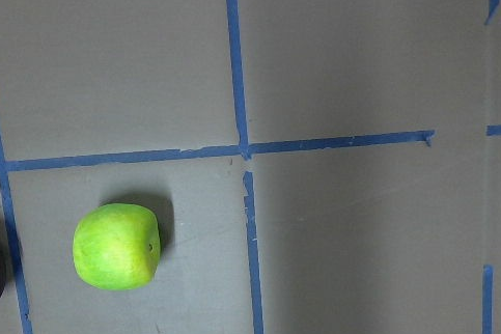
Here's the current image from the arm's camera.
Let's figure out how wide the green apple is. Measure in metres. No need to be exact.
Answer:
About 0.08 m.
